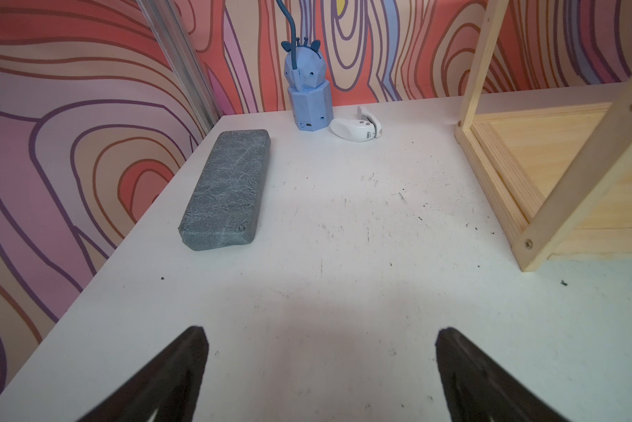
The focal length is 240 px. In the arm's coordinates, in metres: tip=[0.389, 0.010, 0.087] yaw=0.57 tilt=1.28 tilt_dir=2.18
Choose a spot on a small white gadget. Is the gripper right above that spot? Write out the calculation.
Small white gadget: at (355, 127)
Spot straight below the gripper: (341, 388)
Offset right in the image ≈ 0.036 m
Offset up in the image ≈ 0.258 m
Image right, in the arm's axes = (cos(yaw), sin(yaw)) = (cos(0.57), sin(0.57)) = (0.842, 0.540)
Image up, in the arm's axes = (-sin(yaw), cos(yaw)) = (-0.540, 0.842)
Move = offset right · image right + offset up · image up = 0.036 · (0.842, 0.540) + 0.258 · (-0.540, 0.842) = (-0.109, 0.237) m
New position = tip + move = (0.389, 0.010) + (-0.109, 0.237) = (0.280, 0.247) m
Distance to move = √((-0.109)² + 0.237²) = 0.261 m
Lined up (within 0.02 m)? 0.261 ≥ 0.02, so no
